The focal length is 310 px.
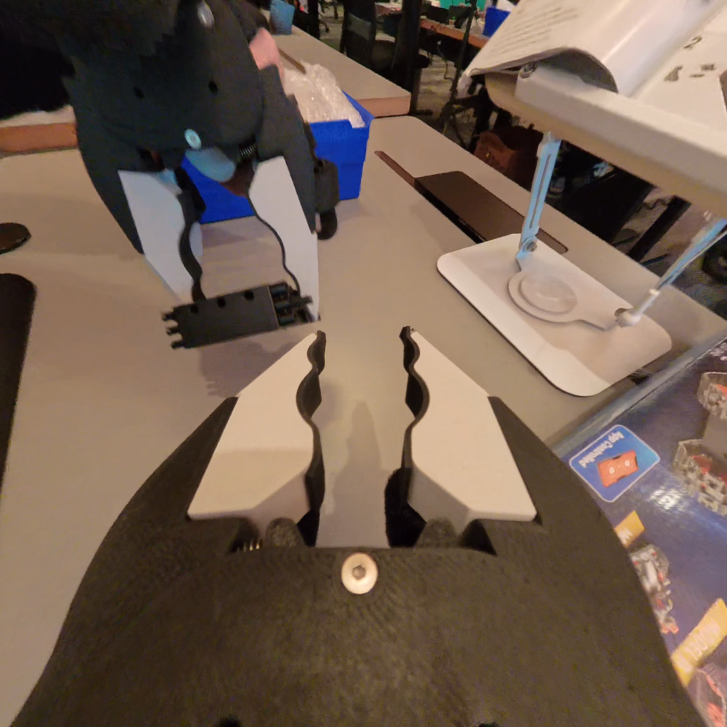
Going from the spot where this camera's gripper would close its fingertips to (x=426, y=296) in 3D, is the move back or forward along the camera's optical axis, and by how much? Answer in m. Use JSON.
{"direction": "forward", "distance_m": 0.193}

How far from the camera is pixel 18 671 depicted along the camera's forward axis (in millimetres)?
159

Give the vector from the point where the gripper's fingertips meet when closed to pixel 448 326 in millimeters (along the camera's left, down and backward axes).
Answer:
(-88, -24, -168)

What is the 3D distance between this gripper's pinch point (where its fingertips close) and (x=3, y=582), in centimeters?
25.9

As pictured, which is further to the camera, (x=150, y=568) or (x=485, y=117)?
(x=485, y=117)

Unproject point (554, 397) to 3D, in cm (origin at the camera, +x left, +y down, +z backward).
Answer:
(-17.3, 3.0, -27.6)

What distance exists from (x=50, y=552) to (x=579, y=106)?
1.497ft

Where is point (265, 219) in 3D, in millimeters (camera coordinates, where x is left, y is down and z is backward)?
(55, -81, -171)

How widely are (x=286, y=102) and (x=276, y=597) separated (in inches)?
7.41

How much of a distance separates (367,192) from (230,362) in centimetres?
35.5

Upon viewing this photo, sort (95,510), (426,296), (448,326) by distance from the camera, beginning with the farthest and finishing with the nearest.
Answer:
(426,296) → (448,326) → (95,510)

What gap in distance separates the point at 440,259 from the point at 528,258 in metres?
0.113

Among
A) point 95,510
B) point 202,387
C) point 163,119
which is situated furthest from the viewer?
point 202,387

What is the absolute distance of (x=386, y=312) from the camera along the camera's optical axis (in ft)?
1.075

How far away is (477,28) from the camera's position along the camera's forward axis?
171.4cm

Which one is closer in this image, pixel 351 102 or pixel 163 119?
pixel 163 119

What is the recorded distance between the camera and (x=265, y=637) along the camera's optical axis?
4.3cm

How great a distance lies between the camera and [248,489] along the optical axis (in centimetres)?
6.6

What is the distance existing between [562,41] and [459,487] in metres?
0.306

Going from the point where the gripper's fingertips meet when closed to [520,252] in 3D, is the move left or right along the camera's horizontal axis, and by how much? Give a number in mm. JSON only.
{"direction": "right", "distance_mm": 196}

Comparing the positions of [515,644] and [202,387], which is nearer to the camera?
[515,644]

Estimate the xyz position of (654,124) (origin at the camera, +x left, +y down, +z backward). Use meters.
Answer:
(-0.174, -0.143, -0.183)

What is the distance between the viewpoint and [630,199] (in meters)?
1.540

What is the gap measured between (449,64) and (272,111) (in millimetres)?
5429

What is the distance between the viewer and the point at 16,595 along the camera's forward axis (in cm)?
17.7

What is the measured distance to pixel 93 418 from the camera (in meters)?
0.242

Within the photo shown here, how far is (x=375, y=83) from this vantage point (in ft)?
2.328
